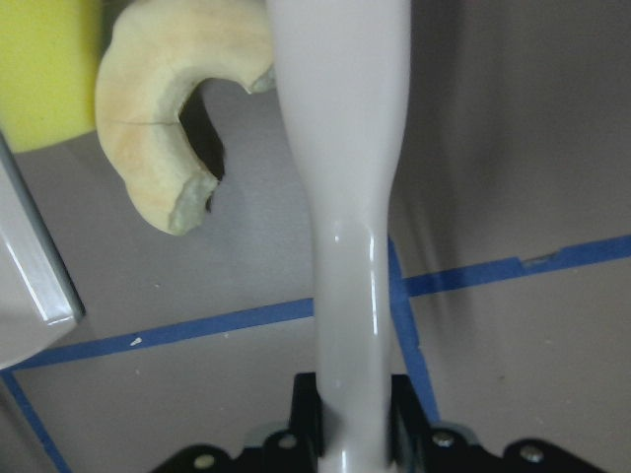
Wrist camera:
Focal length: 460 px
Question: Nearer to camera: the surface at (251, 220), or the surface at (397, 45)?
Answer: surface at (397, 45)

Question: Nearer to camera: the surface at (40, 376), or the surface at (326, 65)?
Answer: surface at (326, 65)

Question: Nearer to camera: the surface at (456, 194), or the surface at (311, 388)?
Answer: surface at (311, 388)

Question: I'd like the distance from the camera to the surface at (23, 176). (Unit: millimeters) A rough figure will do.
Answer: 219

